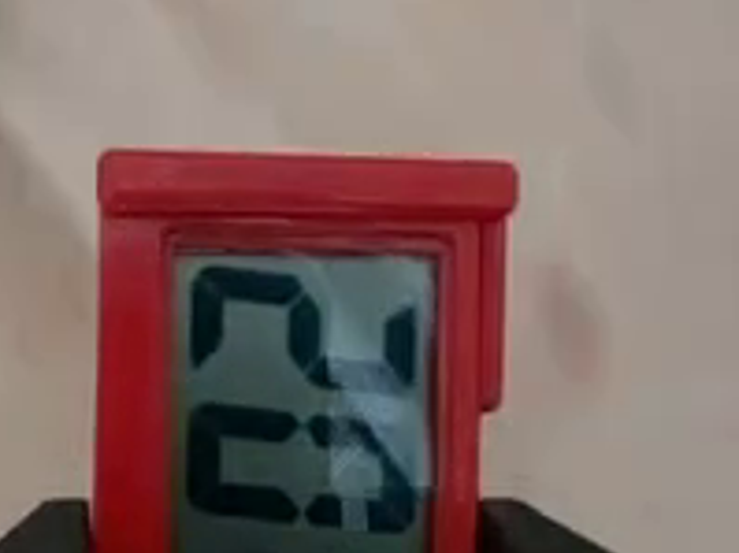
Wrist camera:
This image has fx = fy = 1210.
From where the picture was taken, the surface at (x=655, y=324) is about 26 cm away.
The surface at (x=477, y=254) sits 10 cm from the camera.
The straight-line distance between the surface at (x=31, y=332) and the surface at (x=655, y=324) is 13 cm.
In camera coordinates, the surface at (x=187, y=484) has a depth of 10 cm.
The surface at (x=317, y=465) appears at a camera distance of 10 cm.
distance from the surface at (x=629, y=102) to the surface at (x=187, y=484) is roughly 18 cm
